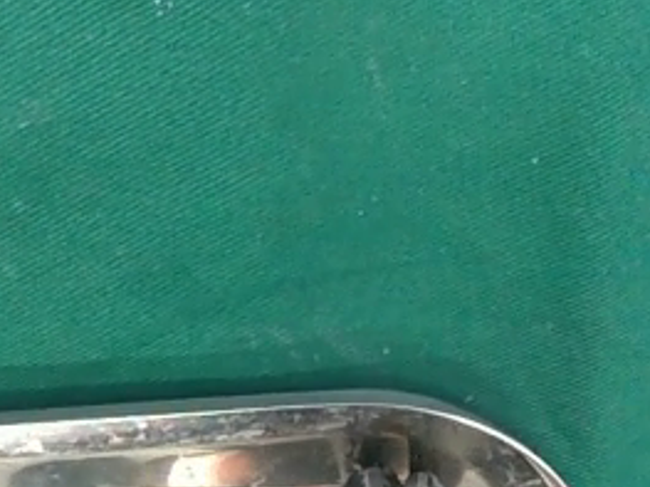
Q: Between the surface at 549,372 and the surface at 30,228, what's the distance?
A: 7.5 cm.
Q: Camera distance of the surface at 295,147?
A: 12.9 cm.
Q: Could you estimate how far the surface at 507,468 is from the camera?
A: 14.4 cm.
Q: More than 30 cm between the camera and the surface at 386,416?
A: No.
